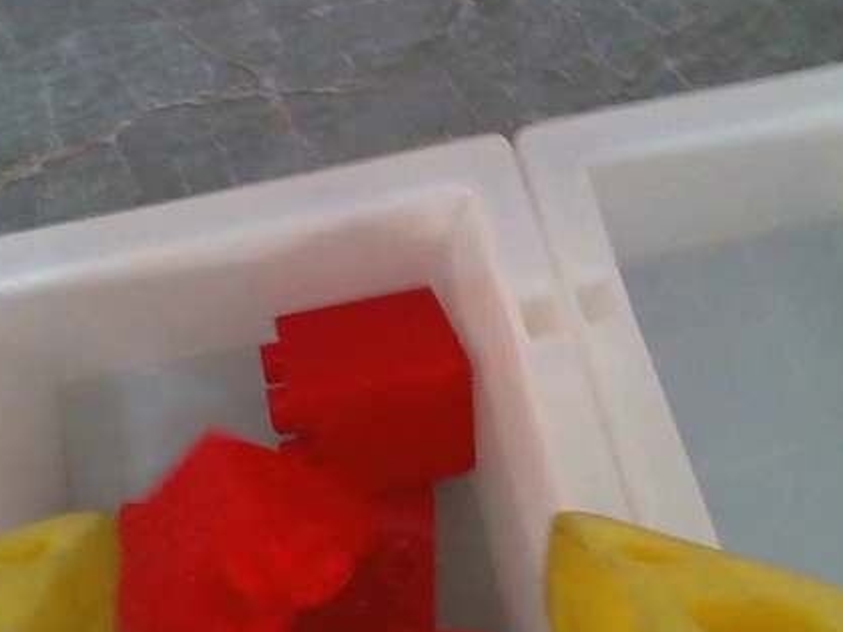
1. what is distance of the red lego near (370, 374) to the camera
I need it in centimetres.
~16.4 cm
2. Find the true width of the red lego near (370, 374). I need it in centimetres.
~4.2 cm
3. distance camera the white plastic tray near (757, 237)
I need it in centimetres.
~21.8 cm
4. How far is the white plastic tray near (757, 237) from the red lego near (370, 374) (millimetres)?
~127 mm
